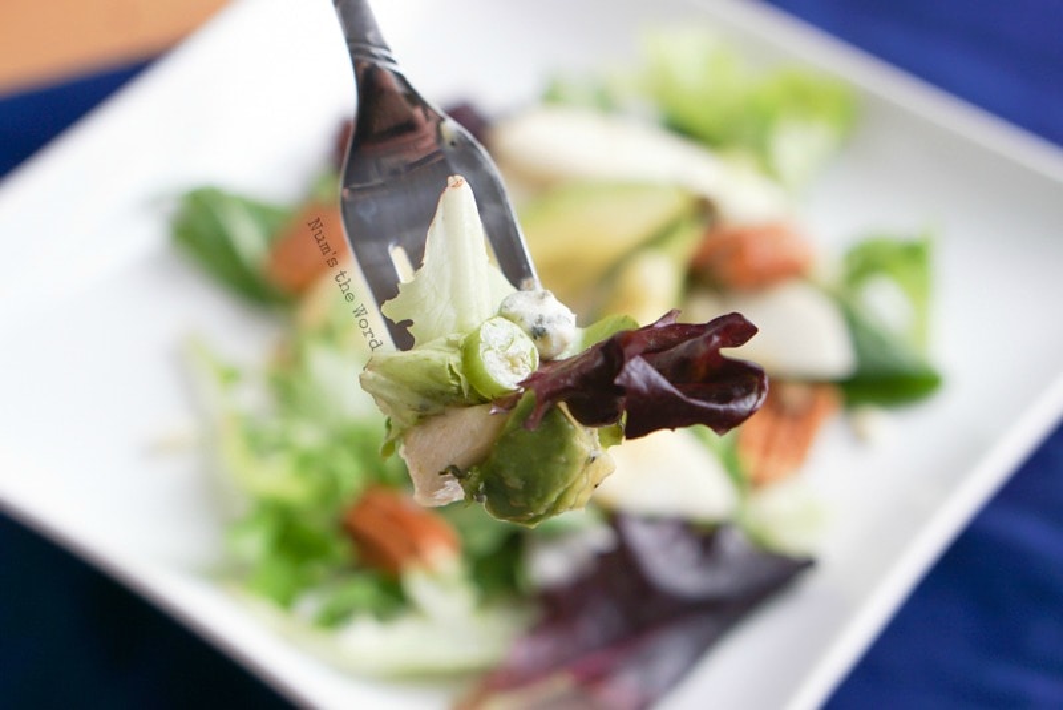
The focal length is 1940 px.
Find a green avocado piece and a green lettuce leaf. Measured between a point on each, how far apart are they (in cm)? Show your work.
Green avocado piece: at (597, 230), depth ≈ 45.4 cm
Green lettuce leaf: at (230, 239), depth ≈ 44.8 cm
Gap across the image ≈ 8.5 cm
Depth gap = 45.4 - 44.8 = 0.6 cm
Straight-line distance = sqrt(gap across the image^2 + depth gap^2) = sqrt(8.5^2 + 0.6^2) = 8.5 cm
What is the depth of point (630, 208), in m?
0.457
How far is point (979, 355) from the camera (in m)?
0.452
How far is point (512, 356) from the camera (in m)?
0.260
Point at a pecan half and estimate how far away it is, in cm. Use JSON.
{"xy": [751, 255], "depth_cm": 44.8}
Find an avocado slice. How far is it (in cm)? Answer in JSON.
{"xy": [538, 467], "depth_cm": 26.3}
